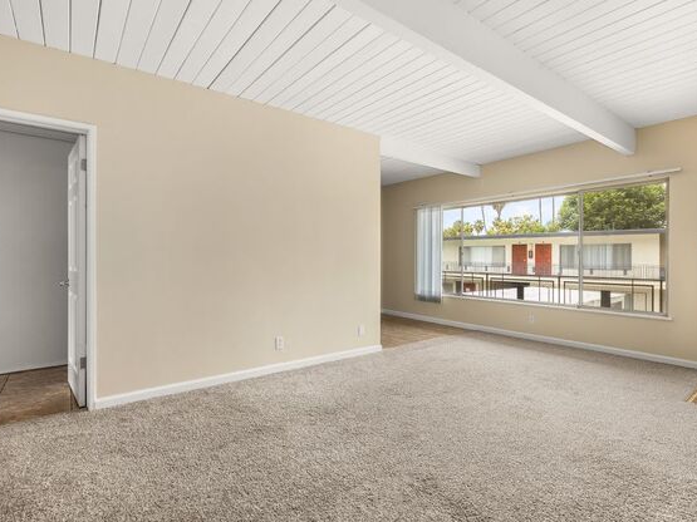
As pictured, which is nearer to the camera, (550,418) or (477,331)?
(550,418)

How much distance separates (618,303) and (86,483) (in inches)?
209

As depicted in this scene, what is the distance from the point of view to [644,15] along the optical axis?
2335 millimetres

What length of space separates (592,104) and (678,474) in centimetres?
312

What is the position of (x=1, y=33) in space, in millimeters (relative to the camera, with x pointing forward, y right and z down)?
(2733, -2259, -1492)

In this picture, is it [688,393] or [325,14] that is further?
[688,393]

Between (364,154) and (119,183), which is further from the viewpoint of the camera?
(364,154)

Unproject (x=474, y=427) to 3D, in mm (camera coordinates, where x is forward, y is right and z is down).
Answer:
(2578, 832, 1097)

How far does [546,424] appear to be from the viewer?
2.59 meters

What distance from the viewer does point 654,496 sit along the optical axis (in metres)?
1.80

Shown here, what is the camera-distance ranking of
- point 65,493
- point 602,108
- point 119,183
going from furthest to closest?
1. point 602,108
2. point 119,183
3. point 65,493

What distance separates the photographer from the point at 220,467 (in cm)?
216

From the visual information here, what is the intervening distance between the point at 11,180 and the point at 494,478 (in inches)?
192

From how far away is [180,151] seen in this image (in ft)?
11.1

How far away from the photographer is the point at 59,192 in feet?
14.1

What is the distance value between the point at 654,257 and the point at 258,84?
460 cm

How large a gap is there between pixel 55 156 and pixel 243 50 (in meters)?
2.69

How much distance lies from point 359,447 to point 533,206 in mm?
4513

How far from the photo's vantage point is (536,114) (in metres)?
3.95

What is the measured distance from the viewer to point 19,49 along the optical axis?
2.80m

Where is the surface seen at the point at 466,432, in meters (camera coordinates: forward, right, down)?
(2.51, 0.76, 1.10)

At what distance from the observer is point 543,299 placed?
545 cm

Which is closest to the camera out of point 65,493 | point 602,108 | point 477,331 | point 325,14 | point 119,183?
point 65,493
